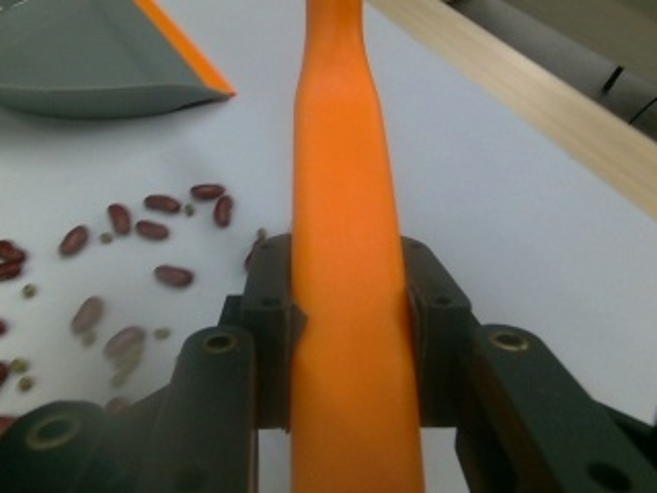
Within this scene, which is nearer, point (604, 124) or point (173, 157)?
point (173, 157)

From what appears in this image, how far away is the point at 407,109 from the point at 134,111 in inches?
6.33

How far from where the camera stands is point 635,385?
189 mm

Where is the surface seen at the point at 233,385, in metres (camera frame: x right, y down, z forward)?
(-0.013, 0.019, 0.060)

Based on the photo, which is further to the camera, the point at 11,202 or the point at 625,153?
the point at 625,153

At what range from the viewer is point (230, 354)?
0.07 m

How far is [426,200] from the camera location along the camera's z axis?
235 mm

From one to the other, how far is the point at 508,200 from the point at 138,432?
226mm

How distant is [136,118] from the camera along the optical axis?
0.24 meters

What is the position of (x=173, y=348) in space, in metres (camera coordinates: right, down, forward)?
(-0.060, 0.040, 0.170)

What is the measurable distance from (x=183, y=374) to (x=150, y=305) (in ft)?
0.42

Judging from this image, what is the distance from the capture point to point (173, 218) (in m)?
0.21

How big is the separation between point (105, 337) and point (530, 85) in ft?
1.11

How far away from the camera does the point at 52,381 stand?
15.5 centimetres

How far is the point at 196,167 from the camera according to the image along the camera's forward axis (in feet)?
0.75

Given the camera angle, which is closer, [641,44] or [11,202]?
[11,202]

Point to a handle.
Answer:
[348,268]

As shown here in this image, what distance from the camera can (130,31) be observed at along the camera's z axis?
28.5cm
